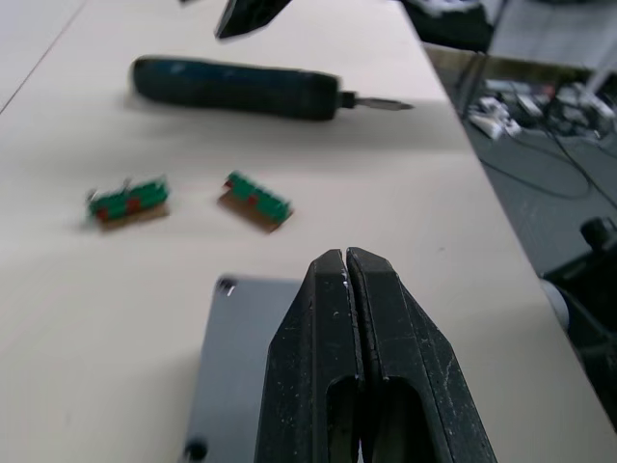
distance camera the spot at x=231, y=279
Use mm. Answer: 160
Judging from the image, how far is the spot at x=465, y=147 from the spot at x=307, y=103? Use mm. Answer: 151
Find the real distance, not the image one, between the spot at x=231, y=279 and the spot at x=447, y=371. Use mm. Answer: 114
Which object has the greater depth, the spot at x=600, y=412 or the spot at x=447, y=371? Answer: spot at x=600, y=412
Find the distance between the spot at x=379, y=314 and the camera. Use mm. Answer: 66
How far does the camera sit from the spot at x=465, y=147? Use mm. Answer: 348
